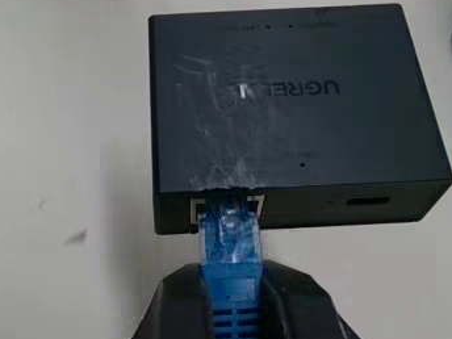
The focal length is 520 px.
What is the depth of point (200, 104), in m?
0.10
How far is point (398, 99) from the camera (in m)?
0.10
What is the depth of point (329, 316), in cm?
7.4
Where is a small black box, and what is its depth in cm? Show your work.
Position in the image: (293, 108)
Opposite edges: (152, 125), (432, 111)
Size in pixels = √((432 − 152)² + (125 − 111)²) = 280 px
Actual size ≈ 5.3 cm
Depth = focal length × actual size ÷ size in pixels = 520 × 5.3 ÷ 280 = 9.8 cm
